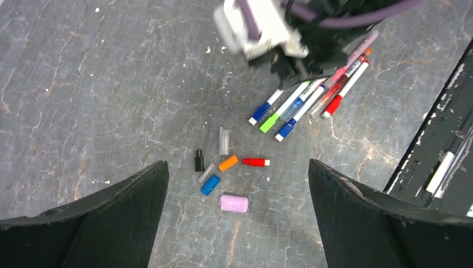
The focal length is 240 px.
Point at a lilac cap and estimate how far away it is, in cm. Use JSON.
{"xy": [233, 204], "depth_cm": 35.8}
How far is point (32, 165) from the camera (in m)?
0.39
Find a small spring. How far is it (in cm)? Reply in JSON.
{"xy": [211, 167], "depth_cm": 37.2}
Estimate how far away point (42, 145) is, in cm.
39.1
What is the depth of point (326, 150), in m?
0.38
